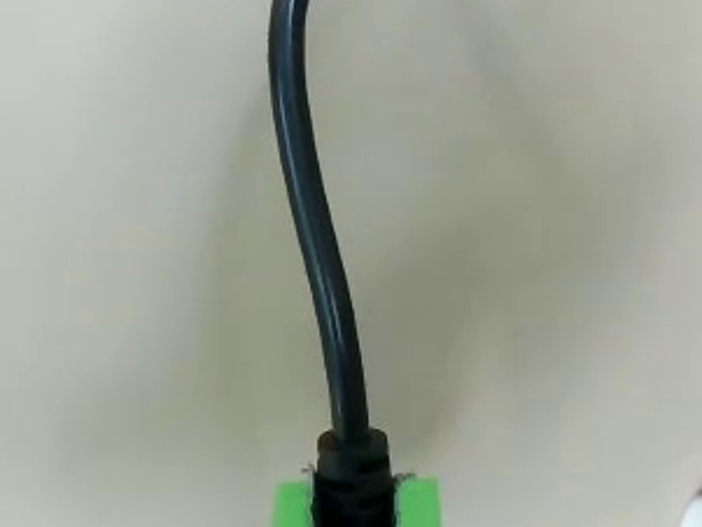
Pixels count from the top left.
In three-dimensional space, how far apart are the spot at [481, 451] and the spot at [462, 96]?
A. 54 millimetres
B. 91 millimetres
B.

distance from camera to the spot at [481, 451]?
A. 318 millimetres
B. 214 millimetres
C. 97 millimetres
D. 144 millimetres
B.

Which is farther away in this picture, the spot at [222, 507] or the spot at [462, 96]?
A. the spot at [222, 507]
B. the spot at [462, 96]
A.

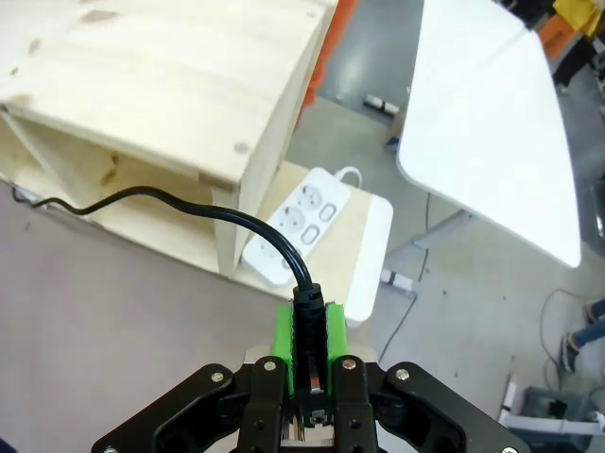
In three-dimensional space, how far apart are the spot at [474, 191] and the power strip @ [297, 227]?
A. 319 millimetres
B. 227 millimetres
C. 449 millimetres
C.

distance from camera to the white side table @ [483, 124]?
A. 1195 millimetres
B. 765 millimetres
B.

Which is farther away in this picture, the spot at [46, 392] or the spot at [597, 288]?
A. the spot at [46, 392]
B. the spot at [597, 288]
B.

